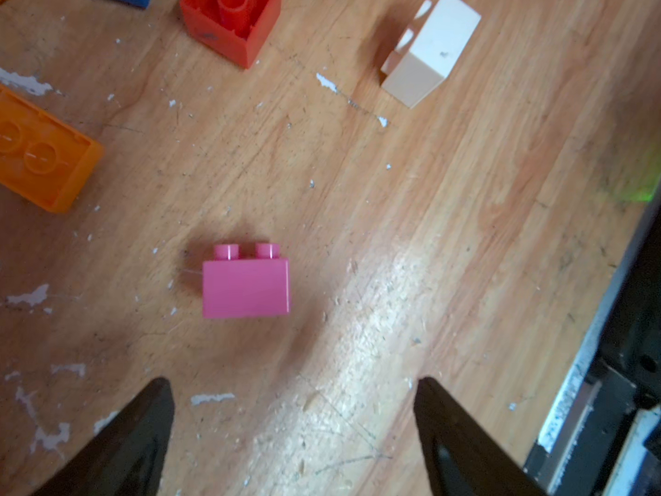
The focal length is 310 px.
[request] Plotting raw top-origin pixel (x, y) centers on a standard y-up chart, which point sits nearer the chart's top, the long orange brick at 3,136 or the upturned red brick at 232,6?
[reply] the long orange brick
[request] Suppose the image is rotated so its right edge becomes the top edge. Would the white brick at 429,48 be below or above the upturned red brick at 232,6?
[reply] above
[request] Imagine arms parked at each side of the frame. Which arm, left or right, would need to stretch more to reach the long orange brick at 3,136?
[reply] right
[request] If the wrist rolled 180 degrees so the camera is upside down, would the pink brick at 246,287 show up to the right or left of the long orange brick at 3,136?
[reply] left
[request] Reading across the image the way English is read, which one comes earlier, the pink brick at 246,287 or the white brick at 429,48?
[reply] the pink brick
